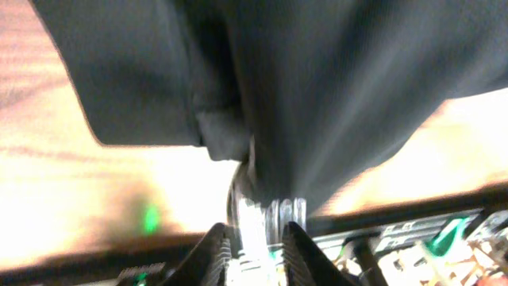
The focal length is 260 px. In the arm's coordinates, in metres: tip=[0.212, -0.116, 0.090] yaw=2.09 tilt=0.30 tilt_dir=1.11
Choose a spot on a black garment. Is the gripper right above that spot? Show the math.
Black garment: pixel (318, 76)
Where the gripper would land: (231, 106)
Error right in the image ~ 0.054 m
Error up in the image ~ 0.018 m
Image right, in the arm's axes = (cos(yaw), sin(yaw)) = (cos(2.09), sin(2.09)) = (-0.496, 0.868)
Image up, in the arm's axes = (-sin(yaw), cos(yaw)) = (-0.868, -0.496)
Move = error right * image right + error up * image up = 0.054 * (-0.496, 0.868) + 0.018 * (-0.868, -0.496) = (-0.042, 0.038) m
Target = tip + move = (0.212, -0.116) + (-0.042, 0.038) = (0.170, -0.078) m
Distance to move = sqrt((-0.042)**2 + 0.038**2) = 0.057 m
Lined up (within 0.02 m)? 0.057 >= 0.02, so no
